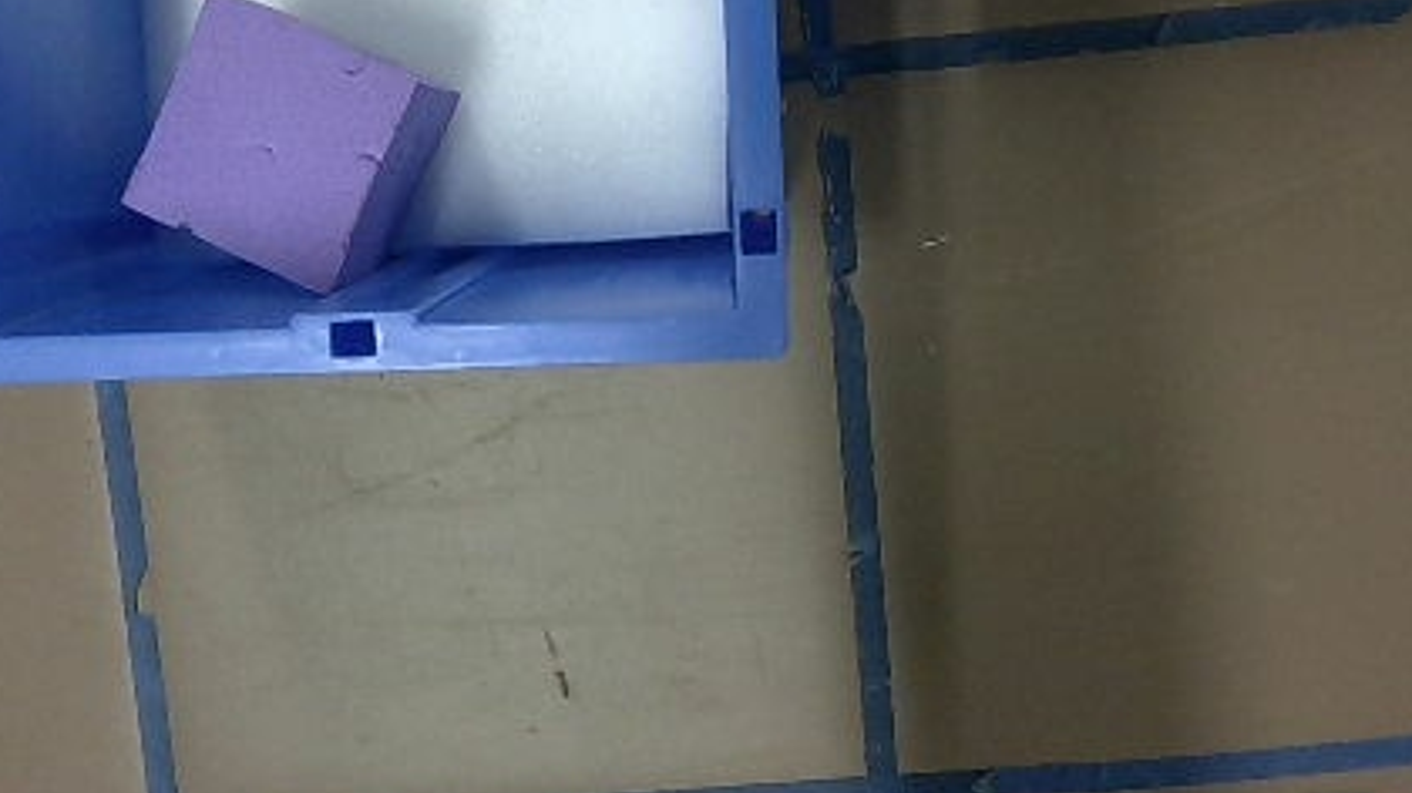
> The camera is staying still. Which way should the purple block at (290, 149) move so it's centred from side to side in the photo? Format: JSON
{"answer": "right"}
> Is the purple block at (290, 149) wider than 10 centimeters in width? Format: JSON
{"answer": false}
